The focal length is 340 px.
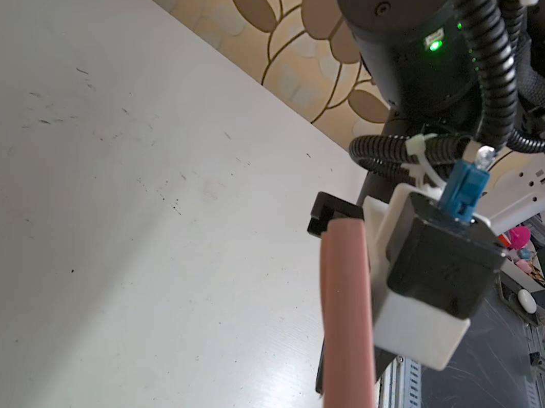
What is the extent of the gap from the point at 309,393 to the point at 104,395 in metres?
0.227

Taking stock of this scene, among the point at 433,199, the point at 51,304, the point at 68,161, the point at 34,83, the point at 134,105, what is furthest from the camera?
the point at 134,105

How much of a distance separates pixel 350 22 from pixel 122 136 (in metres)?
0.418

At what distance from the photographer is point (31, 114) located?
47.7 centimetres

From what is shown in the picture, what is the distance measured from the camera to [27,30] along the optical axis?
53.5 centimetres

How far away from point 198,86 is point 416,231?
585mm

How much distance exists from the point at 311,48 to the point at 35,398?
645mm

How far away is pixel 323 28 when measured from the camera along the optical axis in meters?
0.675

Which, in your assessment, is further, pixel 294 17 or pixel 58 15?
pixel 294 17

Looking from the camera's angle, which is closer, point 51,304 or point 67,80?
point 51,304

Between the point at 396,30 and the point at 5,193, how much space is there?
1.375 ft

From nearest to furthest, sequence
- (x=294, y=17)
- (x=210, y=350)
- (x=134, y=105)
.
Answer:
1. (x=210, y=350)
2. (x=134, y=105)
3. (x=294, y=17)

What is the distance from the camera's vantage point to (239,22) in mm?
727

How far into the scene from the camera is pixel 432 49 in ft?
0.508

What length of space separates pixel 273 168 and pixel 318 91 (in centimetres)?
24.3

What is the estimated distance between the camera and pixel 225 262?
48.1cm

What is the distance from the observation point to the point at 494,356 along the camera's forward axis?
0.640 meters

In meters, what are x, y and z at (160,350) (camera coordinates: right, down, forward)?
(-0.115, 0.149, 0.393)

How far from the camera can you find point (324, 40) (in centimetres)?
68.7

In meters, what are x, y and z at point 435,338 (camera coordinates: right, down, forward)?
(0.055, 0.043, 0.105)

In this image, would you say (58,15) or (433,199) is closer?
(433,199)

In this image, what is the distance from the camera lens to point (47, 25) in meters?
0.554

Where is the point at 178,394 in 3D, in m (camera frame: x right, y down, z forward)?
(-0.094, 0.189, 0.378)
